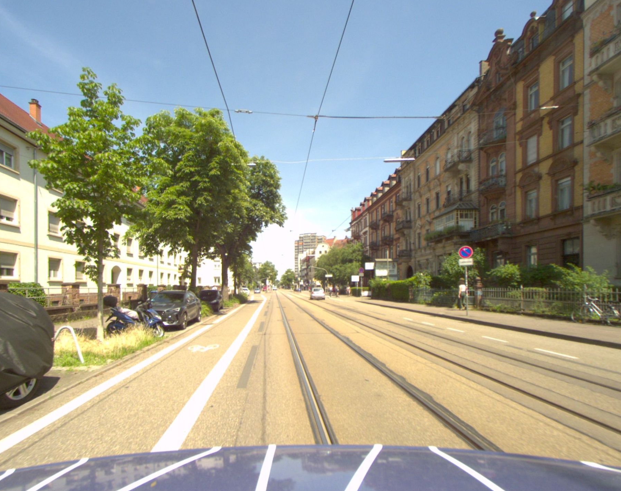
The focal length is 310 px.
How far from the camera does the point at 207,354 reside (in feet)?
24.6

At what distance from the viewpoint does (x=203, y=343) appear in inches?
358

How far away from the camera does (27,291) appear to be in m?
10.1

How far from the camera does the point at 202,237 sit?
17.1m

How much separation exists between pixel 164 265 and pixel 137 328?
33.0 m

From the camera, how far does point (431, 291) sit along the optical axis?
91.3 ft

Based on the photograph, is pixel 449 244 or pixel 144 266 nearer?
pixel 449 244

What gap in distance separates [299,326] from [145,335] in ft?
19.8

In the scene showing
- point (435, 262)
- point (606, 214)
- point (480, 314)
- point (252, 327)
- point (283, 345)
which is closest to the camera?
point (283, 345)

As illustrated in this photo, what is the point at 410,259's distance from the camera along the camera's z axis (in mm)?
42136

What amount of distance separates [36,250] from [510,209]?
106 ft

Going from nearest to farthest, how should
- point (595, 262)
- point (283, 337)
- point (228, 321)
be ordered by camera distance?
point (283, 337)
point (228, 321)
point (595, 262)

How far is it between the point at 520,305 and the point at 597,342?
301 inches

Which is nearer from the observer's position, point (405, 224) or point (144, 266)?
point (144, 266)

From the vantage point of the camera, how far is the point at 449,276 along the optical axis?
2415 cm

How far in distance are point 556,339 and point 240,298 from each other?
25.7m

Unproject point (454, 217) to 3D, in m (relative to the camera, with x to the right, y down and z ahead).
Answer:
(12.08, -2.18, 29.41)

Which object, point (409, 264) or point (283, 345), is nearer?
point (283, 345)

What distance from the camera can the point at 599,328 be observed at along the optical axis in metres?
11.4

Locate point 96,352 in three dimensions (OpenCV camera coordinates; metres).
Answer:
(-5.44, 2.68, 7.01)

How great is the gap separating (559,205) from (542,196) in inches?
52.4

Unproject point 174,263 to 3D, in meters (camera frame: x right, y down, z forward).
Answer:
(-19.65, 2.60, 42.63)

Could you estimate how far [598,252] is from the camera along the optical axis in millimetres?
19065
